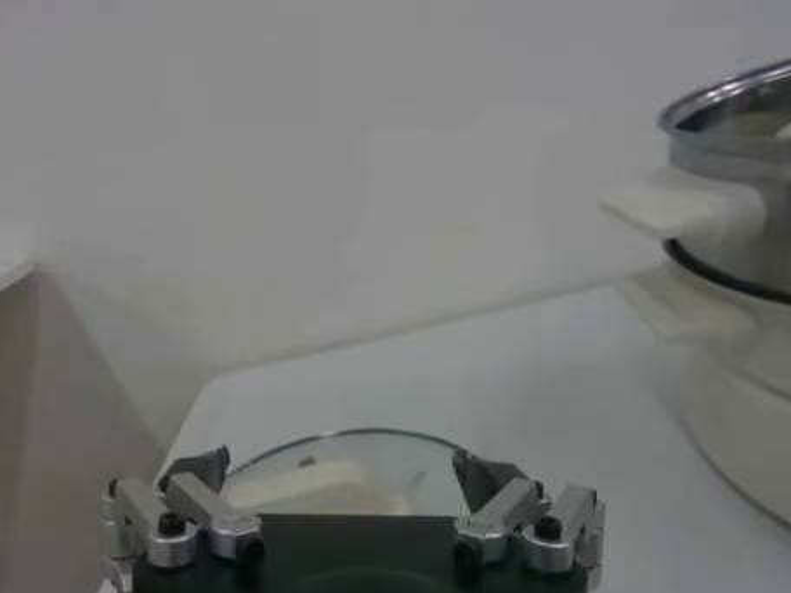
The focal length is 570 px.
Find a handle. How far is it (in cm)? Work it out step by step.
Location: (675, 205)
Endpoints: (602, 200), (764, 206)
Apparent span = √((764 - 602)² + (206 - 200)²) = 162 px
Physical span ≈ 7.6 cm
Distance = focal length · physical span / apparent span = 570 · 7.6 / 162 = 26.7 cm
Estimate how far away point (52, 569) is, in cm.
93.1
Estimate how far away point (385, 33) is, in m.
0.570
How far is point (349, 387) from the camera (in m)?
0.598
